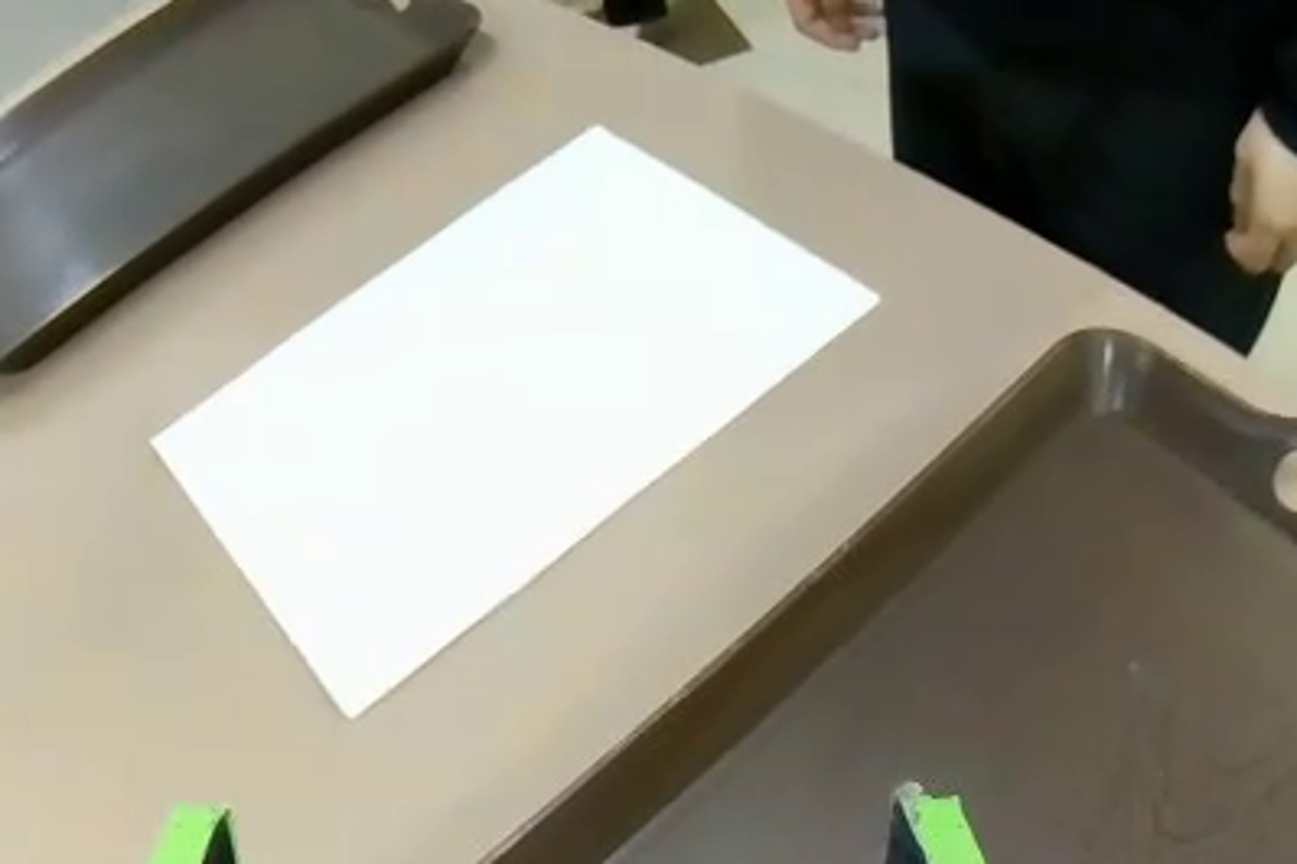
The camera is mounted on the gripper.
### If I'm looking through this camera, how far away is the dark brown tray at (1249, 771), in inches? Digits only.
13.7

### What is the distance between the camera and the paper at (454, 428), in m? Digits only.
0.535

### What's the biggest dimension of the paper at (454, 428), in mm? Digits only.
296

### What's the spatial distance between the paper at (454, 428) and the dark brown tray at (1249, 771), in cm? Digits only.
36.3

